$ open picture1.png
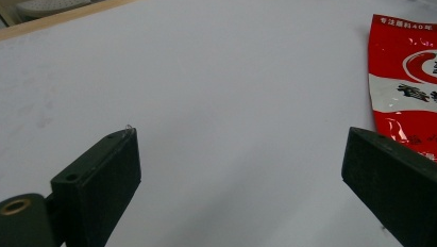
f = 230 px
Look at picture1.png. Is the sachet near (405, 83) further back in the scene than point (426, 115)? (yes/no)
yes

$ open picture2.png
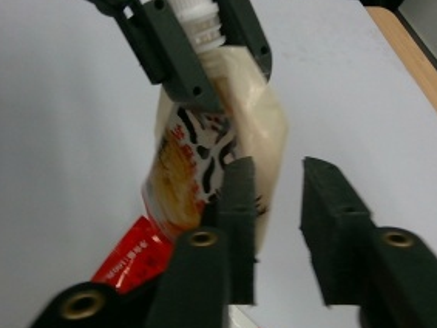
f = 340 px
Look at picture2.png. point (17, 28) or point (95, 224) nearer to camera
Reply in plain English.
Should be point (95, 224).

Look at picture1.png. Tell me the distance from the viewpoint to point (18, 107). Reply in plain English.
That's 0.216 m.

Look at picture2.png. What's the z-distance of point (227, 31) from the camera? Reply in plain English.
0.124 m or so.

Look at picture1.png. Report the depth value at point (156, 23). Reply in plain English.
I'd say 0.315 m.

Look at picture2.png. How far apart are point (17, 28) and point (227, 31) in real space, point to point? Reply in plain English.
My estimate is 0.337 m.

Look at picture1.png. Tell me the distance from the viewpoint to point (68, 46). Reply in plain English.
About 0.282 m.

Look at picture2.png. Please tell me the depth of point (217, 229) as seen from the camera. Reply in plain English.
The camera is 0.073 m from point (217, 229).

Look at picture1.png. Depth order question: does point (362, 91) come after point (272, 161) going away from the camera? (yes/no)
yes

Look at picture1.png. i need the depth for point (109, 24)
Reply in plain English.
It's 0.314 m away.

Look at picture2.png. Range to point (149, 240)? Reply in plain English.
About 0.265 m from the camera.

